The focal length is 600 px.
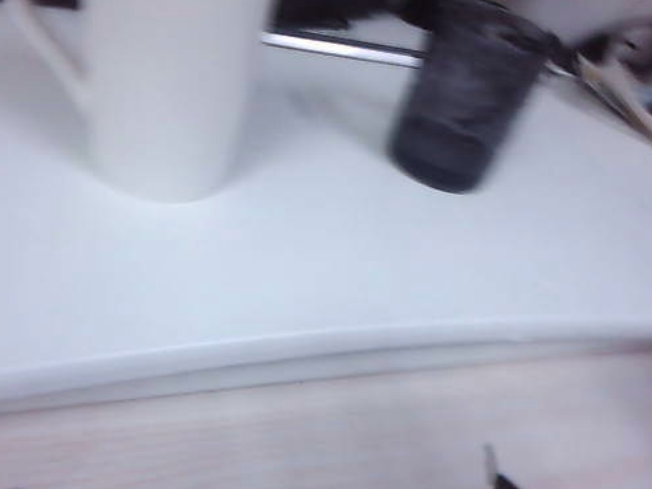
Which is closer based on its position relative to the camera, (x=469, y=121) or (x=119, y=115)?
(x=119, y=115)

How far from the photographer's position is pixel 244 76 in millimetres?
276

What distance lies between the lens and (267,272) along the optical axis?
11.31 inches

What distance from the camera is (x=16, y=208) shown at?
271mm

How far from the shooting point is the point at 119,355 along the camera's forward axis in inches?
8.99

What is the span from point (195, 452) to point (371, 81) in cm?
33.7

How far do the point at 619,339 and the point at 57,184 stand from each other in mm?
317

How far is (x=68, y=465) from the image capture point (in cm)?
24.5

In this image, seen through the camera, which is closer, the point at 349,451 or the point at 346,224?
the point at 349,451

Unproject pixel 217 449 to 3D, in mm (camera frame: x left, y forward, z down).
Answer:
(49, 269, 93)

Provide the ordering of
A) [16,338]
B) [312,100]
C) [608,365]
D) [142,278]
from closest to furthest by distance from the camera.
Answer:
[16,338] → [142,278] → [608,365] → [312,100]

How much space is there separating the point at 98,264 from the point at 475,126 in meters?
0.23

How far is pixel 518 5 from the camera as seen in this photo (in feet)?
2.40

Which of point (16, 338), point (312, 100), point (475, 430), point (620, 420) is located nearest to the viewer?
point (16, 338)

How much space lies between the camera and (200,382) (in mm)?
274

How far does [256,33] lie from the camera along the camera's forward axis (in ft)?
0.87

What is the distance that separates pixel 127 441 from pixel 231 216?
4.69 inches

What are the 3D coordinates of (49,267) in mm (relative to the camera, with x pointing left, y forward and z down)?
(116, 251, 9)

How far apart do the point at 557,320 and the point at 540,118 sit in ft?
0.88

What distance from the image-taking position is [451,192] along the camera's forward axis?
1.291 feet

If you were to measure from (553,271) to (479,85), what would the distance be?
11.7 cm

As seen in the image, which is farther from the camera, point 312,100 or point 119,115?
point 312,100

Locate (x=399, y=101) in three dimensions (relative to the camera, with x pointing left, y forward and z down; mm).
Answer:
(-58, 482, -113)
